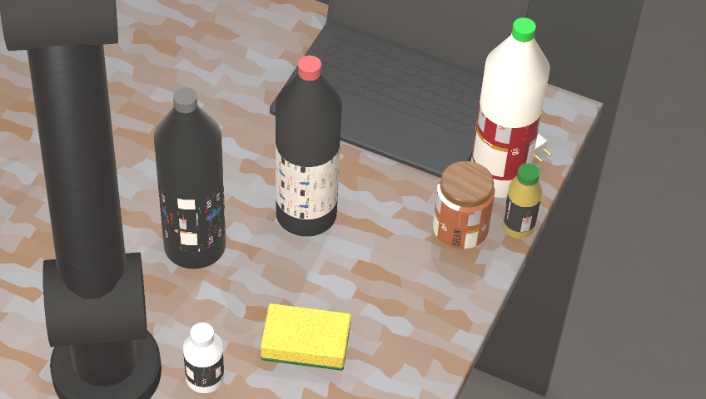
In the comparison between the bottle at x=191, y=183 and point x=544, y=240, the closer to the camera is the bottle at x=191, y=183.
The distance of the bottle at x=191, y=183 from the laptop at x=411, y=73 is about 0.51 m.
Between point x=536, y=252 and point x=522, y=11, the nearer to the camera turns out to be point x=522, y=11.
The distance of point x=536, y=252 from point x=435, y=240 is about 0.66 m.
